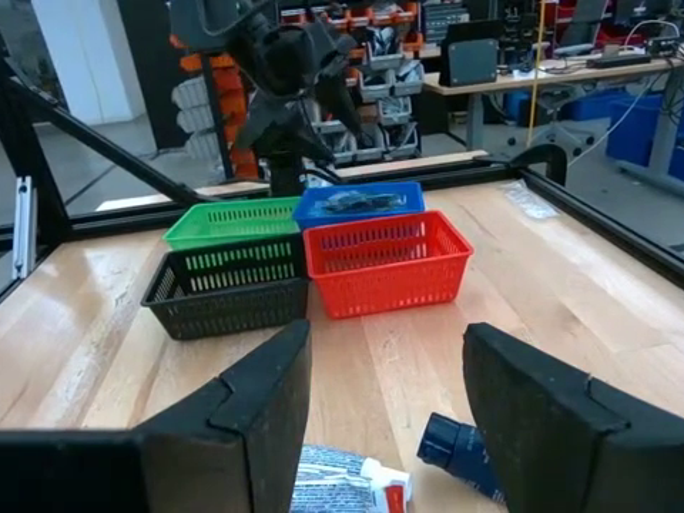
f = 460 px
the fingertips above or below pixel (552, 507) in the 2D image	Above
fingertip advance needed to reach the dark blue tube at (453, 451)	111mm
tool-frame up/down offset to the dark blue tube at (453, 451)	137mm down
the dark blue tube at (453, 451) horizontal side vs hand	Right
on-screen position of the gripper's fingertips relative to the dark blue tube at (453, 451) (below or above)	Above
